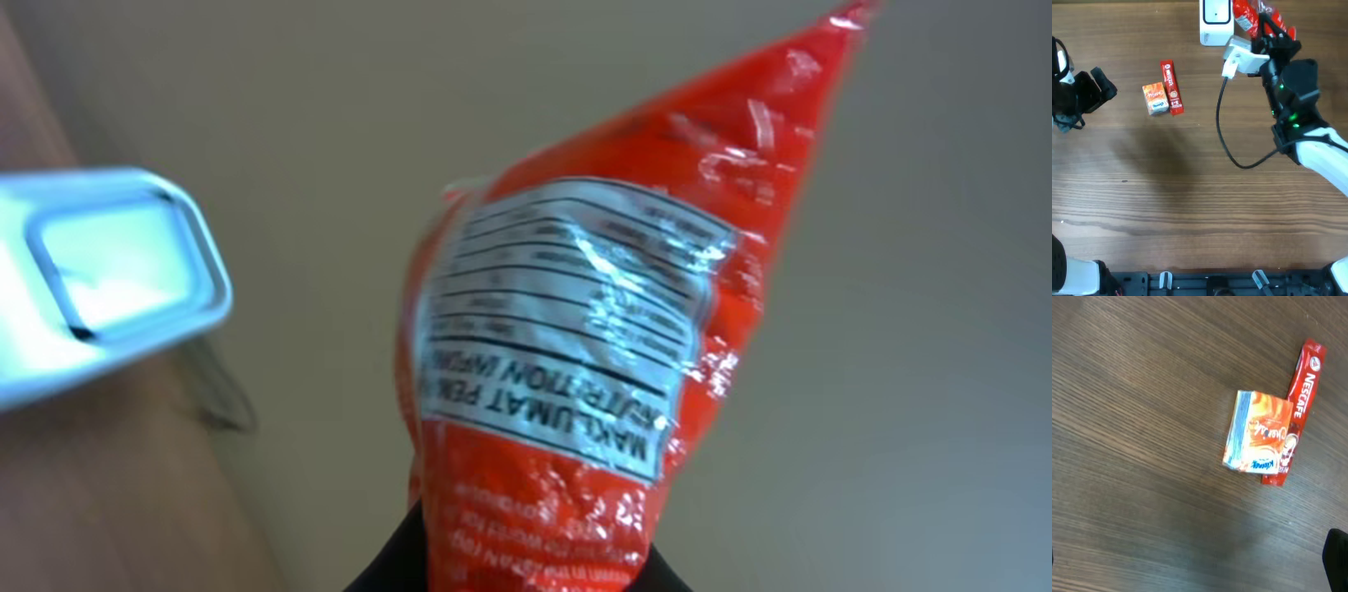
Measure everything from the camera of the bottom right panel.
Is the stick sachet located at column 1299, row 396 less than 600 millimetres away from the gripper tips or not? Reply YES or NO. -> YES
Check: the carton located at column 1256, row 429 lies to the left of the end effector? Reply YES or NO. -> NO
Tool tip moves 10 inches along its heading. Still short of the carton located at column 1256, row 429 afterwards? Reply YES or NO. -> NO
